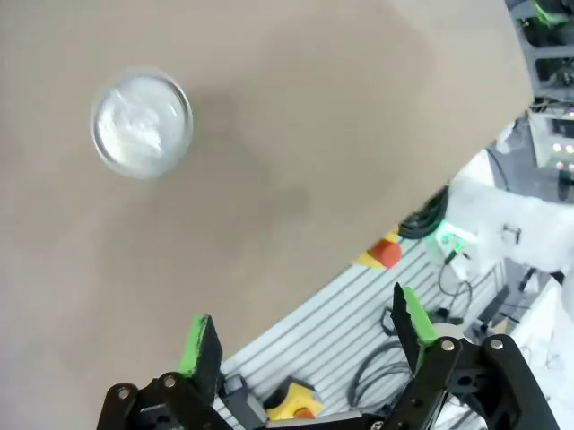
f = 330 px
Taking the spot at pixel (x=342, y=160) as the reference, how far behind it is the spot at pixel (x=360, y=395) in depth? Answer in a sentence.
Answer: The depth gap between the spot at pixel (x=342, y=160) and the farther spot at pixel (x=360, y=395) is 31.1cm.
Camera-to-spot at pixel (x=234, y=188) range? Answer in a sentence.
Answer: The spot at pixel (x=234, y=188) sits 30.8cm from the camera.
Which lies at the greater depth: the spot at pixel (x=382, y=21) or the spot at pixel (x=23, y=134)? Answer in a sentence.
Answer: Between the spot at pixel (x=382, y=21) and the spot at pixel (x=23, y=134), the more distant from the lens is the spot at pixel (x=382, y=21).
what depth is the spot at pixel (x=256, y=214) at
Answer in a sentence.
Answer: The depth of the spot at pixel (x=256, y=214) is 32.2cm.
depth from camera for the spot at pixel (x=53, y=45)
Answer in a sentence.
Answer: The range from the camera to the spot at pixel (x=53, y=45) is 21.0cm.
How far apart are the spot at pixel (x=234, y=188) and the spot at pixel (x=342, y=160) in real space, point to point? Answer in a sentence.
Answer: As the crow flies, the spot at pixel (x=234, y=188) to the spot at pixel (x=342, y=160) is 12.0cm.
